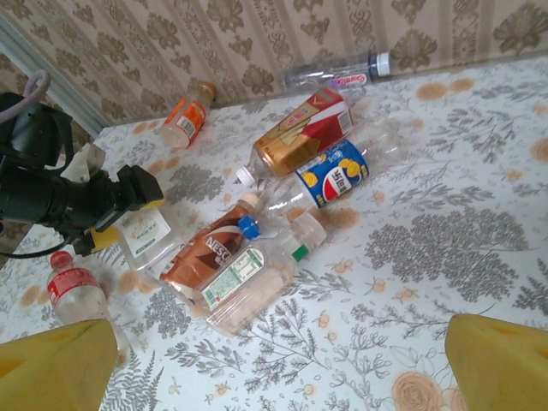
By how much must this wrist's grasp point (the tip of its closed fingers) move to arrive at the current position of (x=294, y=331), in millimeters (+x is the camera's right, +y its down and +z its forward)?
(18, 101, 268)

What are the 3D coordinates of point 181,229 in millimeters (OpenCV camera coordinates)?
(-147, 38, 520)

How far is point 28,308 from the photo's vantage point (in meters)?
0.552

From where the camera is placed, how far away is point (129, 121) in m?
0.848

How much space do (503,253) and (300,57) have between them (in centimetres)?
44.2

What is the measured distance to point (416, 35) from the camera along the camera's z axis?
1.659 ft

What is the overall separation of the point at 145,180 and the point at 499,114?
466 mm

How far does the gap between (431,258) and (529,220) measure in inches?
4.06

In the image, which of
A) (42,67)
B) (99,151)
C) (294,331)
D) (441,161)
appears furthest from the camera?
(42,67)

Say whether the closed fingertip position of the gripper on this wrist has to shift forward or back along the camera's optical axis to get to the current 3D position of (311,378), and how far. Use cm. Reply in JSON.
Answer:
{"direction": "forward", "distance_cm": 23.3}

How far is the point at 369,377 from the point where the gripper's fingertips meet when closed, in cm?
26.3

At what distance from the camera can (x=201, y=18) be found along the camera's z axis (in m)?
0.575

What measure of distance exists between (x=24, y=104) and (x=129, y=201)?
0.145m

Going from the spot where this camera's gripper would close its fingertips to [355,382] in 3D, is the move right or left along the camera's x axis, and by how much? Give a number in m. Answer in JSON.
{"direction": "right", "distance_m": 0.073}

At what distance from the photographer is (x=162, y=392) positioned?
376 millimetres

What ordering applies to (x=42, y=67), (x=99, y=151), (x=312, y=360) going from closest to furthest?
(x=312, y=360), (x=99, y=151), (x=42, y=67)

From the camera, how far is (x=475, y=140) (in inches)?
16.27

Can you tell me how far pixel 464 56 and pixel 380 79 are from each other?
0.128 metres

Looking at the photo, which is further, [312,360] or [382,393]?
[312,360]

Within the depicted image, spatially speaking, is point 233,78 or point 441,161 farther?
point 233,78

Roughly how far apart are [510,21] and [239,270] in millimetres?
498

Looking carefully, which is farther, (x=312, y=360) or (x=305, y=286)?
(x=305, y=286)

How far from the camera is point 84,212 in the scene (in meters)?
0.395

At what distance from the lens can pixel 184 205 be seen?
55.3cm

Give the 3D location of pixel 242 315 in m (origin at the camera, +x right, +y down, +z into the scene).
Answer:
(-0.038, 0.123, 0.374)

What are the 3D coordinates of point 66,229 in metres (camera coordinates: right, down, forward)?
(-0.252, 0.028, 0.397)

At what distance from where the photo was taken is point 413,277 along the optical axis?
0.346 meters
